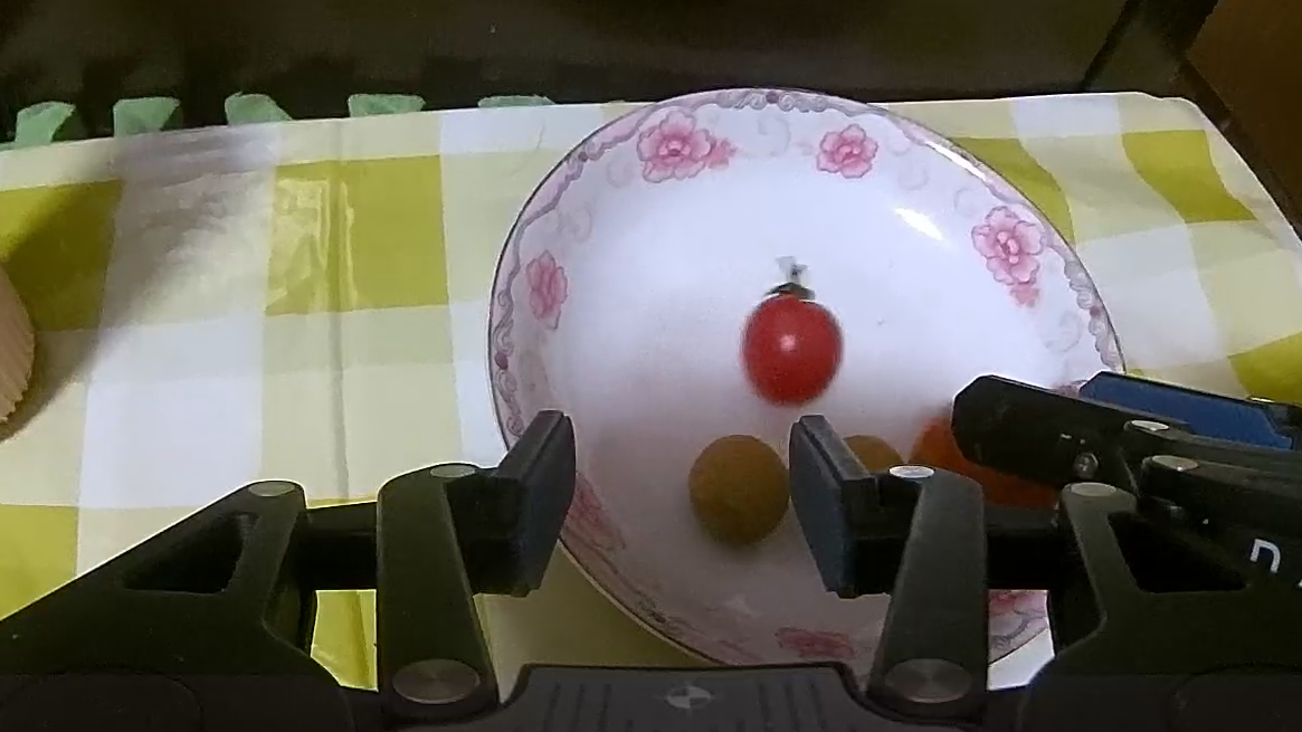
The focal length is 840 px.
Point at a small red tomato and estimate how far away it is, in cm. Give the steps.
Location: (792, 347)
Opposite edges: (759, 396), (819, 302)
Size in the image = sqrt((819 - 759)^2 + (396 - 302)^2) = 112 px
Real size: about 3.1 cm
Distance from the camera = focal length * real size / size in the image = 840 * 3.1 / 112 = 23.2 cm
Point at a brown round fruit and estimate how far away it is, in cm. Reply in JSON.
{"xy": [738, 488], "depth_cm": 19.5}
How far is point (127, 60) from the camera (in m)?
0.245
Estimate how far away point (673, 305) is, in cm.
24.5
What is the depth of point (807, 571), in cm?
20.1
